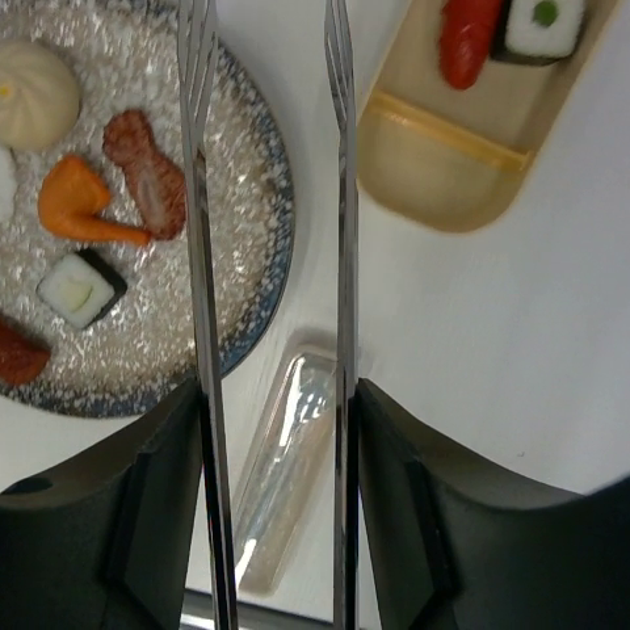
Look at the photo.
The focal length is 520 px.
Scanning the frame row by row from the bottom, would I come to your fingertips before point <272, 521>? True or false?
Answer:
false
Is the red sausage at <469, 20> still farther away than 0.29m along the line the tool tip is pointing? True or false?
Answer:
false
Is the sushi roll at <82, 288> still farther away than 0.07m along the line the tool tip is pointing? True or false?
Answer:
true
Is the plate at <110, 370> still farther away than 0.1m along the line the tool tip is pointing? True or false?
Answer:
true
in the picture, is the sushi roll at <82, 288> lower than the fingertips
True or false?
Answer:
false
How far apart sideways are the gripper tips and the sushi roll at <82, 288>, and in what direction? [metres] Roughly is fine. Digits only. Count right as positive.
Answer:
-0.12
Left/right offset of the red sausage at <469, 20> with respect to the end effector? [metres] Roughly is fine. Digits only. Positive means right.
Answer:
0.10
